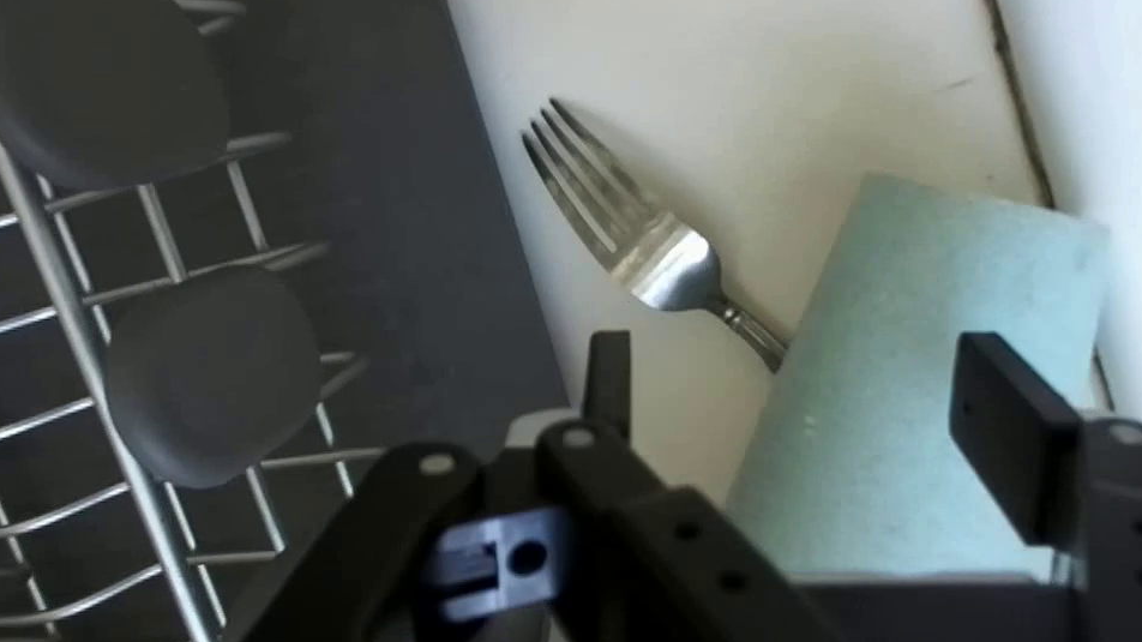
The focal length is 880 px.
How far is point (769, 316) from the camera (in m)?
0.259
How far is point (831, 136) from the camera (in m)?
0.239
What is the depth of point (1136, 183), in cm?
21.2
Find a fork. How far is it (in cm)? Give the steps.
Pixel: (654, 252)
Edge pixels: (619, 282), (678, 218)
Apparent size = sqrt((678 - 619)^2 + (282 - 218)^2) = 87 px
Actual size: about 2.5 cm
Distance = focal length * actual size / apparent size = 880 * 2.5 / 87 = 25.3 cm
